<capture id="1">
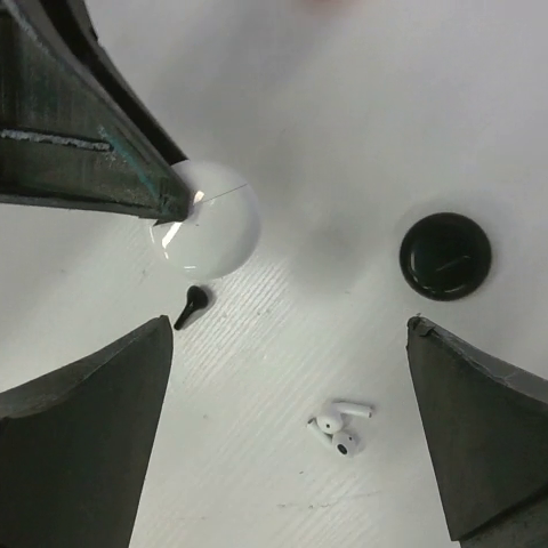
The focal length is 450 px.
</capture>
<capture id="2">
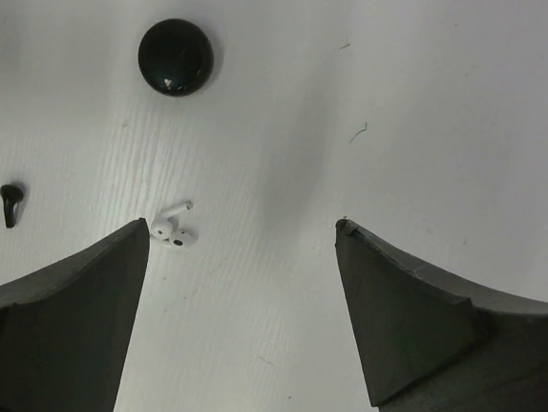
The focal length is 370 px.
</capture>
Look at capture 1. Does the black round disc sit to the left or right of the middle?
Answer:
Right.
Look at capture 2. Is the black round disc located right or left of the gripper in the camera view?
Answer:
Left.
